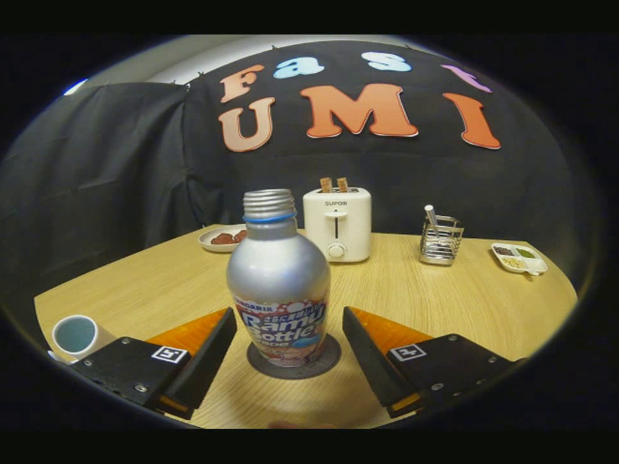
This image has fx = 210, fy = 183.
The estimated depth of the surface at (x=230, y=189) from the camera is 102.2 cm.
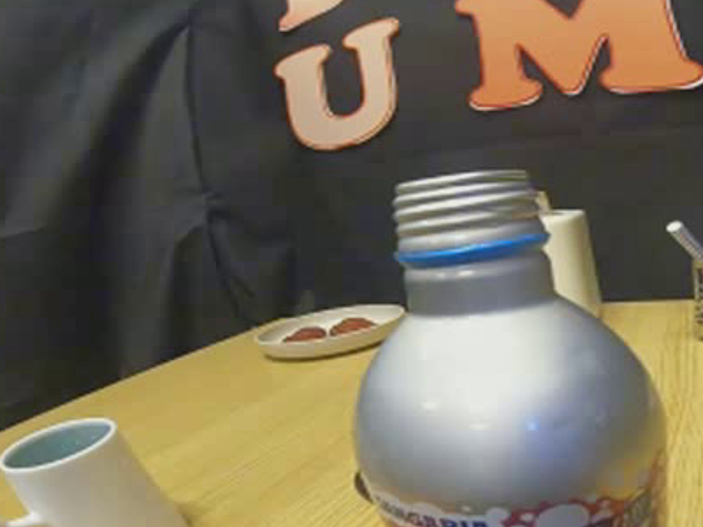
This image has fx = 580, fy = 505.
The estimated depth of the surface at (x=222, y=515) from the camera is 33.5 cm.
